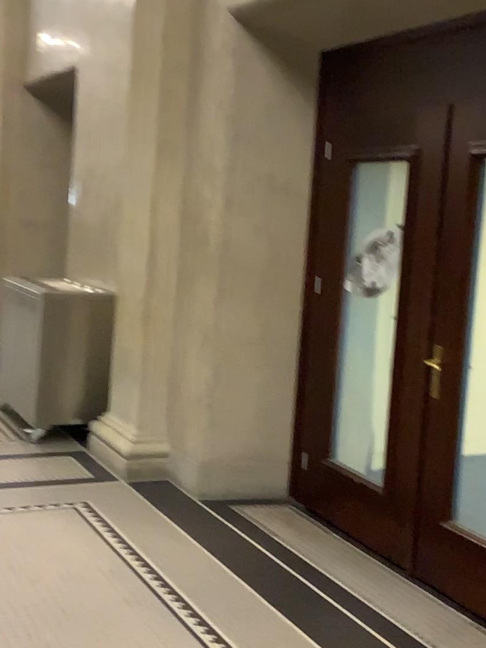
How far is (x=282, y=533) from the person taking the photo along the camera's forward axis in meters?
4.93

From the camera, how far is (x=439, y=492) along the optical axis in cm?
440

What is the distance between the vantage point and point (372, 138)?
4.88 metres

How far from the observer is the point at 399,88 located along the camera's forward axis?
4.69 m

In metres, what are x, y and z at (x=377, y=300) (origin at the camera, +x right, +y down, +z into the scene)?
(0.69, -0.12, 4.88)

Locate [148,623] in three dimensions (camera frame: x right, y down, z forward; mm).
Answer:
(-364, 1148, 3775)

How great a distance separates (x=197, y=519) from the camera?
5052mm

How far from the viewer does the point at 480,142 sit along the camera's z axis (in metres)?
4.12

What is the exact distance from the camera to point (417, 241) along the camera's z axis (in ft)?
14.7

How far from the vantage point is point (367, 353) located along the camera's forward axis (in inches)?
195

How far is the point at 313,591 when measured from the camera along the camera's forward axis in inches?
165

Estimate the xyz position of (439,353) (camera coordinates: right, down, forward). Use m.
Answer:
(0.89, 0.13, 4.33)
